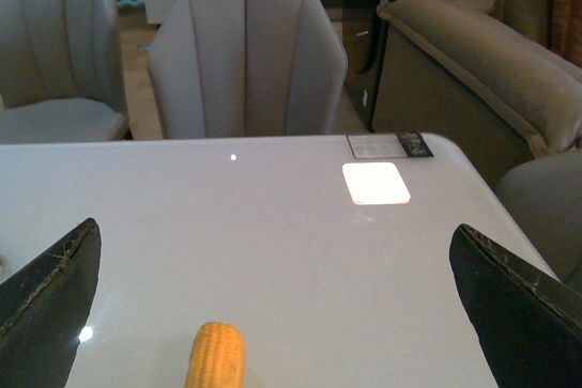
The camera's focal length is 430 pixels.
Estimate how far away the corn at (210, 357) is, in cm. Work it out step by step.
Actual size: about 4.9 cm
Edges: (190, 356), (244, 361)
Apparent size = sqrt((244 - 190)^2 + (361 - 356)^2) = 54 px
Depth = focal length * actual size / apparent size = 430 * 4.9 / 54 = 39.0 cm
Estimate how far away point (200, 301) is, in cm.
49.1
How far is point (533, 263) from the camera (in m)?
0.53
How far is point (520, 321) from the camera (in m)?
0.08
